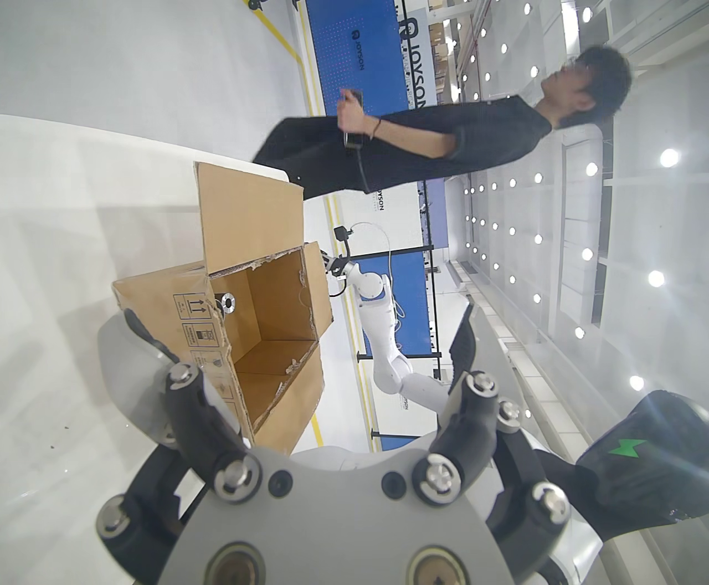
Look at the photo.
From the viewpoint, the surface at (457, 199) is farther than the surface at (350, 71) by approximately 4.33 meters.
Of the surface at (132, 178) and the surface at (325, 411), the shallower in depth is the surface at (132, 178).
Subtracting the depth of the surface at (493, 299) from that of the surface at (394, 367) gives -5.97 meters.
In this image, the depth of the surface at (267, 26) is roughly 2.06 meters.
